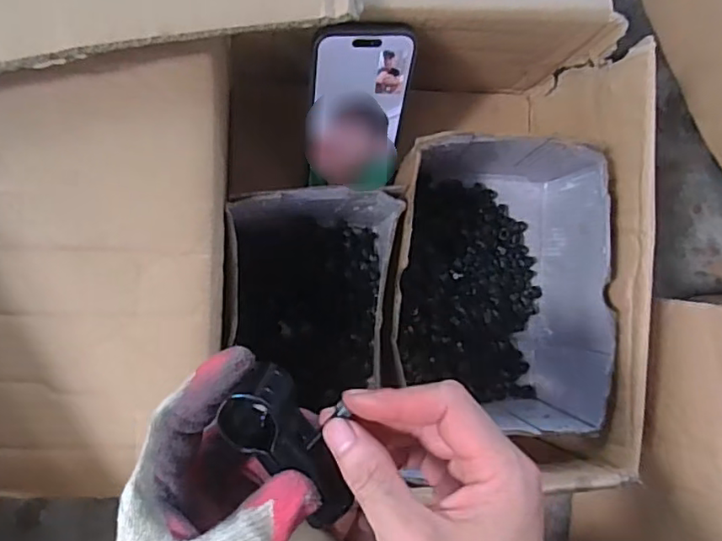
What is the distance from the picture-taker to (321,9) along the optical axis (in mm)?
338

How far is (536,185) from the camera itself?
0.519m

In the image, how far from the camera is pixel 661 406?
0.473m

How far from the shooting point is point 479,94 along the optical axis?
20.67 inches

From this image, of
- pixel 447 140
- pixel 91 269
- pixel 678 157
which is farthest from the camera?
pixel 678 157

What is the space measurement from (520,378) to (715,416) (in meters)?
0.141

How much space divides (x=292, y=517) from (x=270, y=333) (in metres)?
0.229

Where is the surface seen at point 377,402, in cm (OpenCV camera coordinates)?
(0.7, 5.9, 26.2)

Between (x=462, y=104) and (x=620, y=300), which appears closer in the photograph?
(x=620, y=300)

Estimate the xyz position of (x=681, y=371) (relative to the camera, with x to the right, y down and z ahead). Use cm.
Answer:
(24.3, 7.7, 46.4)

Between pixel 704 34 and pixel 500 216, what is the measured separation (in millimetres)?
246

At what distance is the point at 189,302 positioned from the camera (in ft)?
1.131

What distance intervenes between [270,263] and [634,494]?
0.346m

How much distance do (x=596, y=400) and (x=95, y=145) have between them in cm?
37.8

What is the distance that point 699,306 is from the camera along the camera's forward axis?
0.459m

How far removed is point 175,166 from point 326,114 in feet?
0.417

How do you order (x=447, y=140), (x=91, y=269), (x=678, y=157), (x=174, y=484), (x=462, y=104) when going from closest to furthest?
(x=174, y=484) < (x=91, y=269) < (x=447, y=140) < (x=462, y=104) < (x=678, y=157)

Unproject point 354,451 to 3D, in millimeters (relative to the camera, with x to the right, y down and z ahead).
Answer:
(-3, 81, 260)

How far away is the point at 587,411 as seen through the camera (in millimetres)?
441

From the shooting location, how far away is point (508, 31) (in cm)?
42.2

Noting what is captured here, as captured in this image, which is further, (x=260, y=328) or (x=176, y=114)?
(x=260, y=328)

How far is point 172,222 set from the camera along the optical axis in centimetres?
34.5
